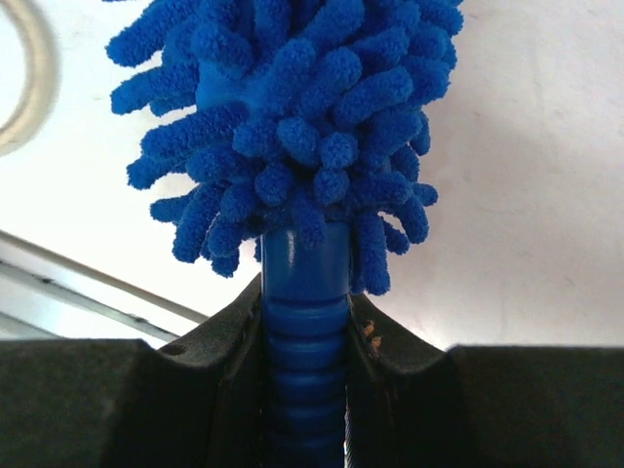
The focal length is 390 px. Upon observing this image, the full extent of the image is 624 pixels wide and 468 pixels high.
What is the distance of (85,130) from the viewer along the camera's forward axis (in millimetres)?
203

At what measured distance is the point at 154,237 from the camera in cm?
20.8

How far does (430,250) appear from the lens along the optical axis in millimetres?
201

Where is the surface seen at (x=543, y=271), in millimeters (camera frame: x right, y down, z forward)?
(121, 17, 200)

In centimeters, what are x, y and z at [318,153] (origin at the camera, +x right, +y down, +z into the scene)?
(0.2, -1.8, 8.3)

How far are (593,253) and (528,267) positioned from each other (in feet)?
0.11

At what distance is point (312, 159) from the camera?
0.08m

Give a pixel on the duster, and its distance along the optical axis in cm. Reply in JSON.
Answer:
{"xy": [293, 117], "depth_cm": 8.4}

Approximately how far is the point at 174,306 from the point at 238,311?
12.6 centimetres

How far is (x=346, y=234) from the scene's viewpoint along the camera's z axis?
0.10 meters

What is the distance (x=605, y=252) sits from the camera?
0.20 m

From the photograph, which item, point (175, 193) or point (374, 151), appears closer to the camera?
point (374, 151)

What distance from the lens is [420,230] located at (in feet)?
0.34

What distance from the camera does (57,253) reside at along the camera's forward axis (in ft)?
0.70

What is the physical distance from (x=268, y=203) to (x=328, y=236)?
0.02m

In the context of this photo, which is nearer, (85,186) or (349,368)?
(349,368)

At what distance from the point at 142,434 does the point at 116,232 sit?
19.3cm

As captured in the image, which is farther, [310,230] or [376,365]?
[310,230]
